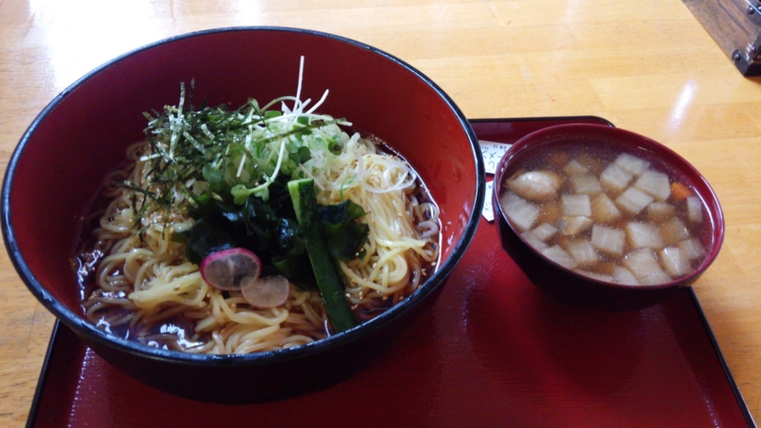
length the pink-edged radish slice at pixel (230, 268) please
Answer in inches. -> around 1.1 inches
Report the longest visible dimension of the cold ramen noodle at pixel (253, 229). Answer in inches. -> around 6.9 inches
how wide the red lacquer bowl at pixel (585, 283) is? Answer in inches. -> around 4.5 inches
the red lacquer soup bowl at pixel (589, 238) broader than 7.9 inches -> no
